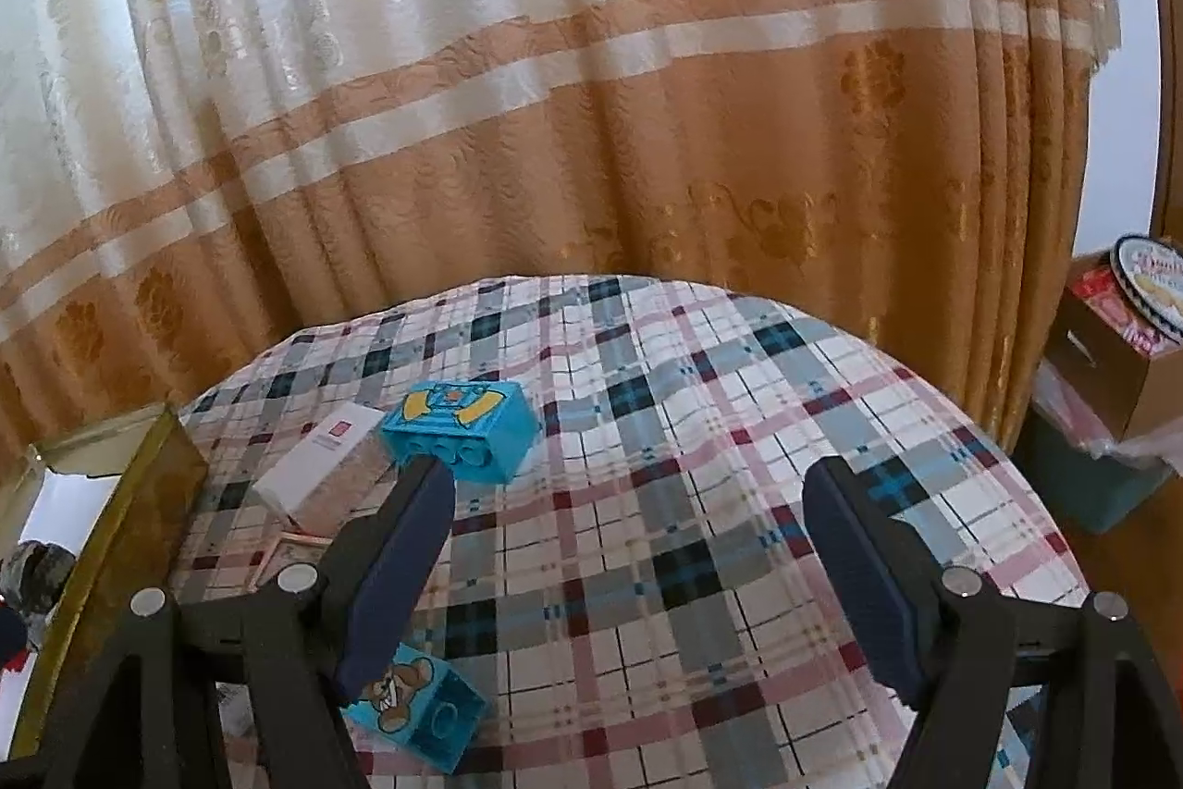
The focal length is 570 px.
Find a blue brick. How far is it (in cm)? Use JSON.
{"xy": [462, 429], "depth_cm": 24.0}
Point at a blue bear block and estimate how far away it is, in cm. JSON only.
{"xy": [416, 705], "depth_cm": 12.7}
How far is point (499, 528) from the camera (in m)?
0.225
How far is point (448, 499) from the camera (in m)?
0.104
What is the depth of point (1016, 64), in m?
0.444
